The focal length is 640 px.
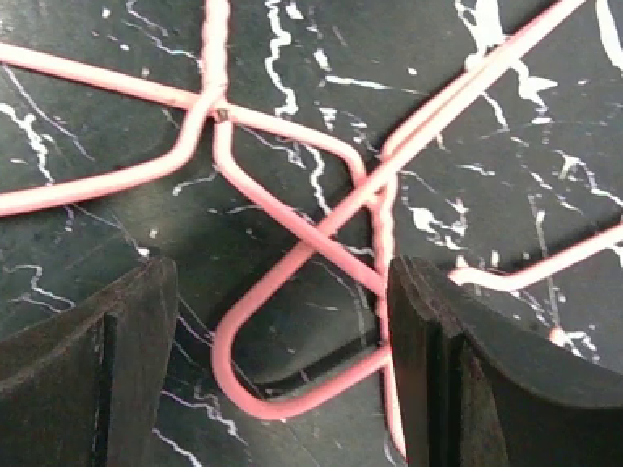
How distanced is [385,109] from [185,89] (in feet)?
0.187

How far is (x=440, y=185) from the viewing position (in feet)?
0.619

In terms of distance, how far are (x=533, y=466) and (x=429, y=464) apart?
0.048 meters

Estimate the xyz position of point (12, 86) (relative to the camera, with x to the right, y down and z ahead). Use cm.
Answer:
(-7.0, -3.4, 14.7)

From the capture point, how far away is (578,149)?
206mm

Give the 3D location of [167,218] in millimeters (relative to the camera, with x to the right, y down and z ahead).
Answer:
(-36, -4, 162)

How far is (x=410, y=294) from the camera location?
12.1 cm

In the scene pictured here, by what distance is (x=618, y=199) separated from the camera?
21.4cm

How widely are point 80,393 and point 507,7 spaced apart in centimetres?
16.8

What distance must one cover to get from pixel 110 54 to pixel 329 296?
0.281 ft

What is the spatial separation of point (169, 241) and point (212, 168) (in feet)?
0.071

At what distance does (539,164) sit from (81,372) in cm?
16.1

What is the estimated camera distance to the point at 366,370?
0.592ft

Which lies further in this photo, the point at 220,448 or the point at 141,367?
the point at 220,448

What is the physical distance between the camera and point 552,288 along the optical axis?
207 mm

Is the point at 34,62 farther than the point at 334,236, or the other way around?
the point at 334,236

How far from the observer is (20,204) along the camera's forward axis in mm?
149

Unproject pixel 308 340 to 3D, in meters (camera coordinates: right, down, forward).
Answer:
(-0.001, 0.029, 0.178)

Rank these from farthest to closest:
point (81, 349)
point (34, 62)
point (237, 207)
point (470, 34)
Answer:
point (470, 34) > point (237, 207) > point (34, 62) > point (81, 349)

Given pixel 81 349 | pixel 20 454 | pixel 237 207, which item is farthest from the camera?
pixel 237 207

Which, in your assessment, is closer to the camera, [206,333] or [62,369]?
[62,369]

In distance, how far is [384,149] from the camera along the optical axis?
7.06 inches

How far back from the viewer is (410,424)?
123 mm
